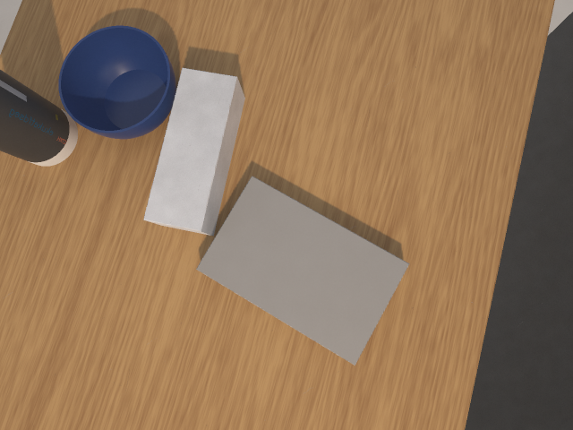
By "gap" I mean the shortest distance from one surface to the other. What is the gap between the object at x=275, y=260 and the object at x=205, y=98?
~7 millimeters

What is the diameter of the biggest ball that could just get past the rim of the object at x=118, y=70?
~106 millimeters

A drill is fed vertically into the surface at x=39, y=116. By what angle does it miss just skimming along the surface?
~0 deg

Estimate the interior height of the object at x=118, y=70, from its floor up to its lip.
~47 millimeters

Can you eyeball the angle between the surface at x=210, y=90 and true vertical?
~90 deg

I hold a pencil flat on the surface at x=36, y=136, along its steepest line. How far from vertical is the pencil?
~0 deg

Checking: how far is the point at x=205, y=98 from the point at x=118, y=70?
~130 millimeters

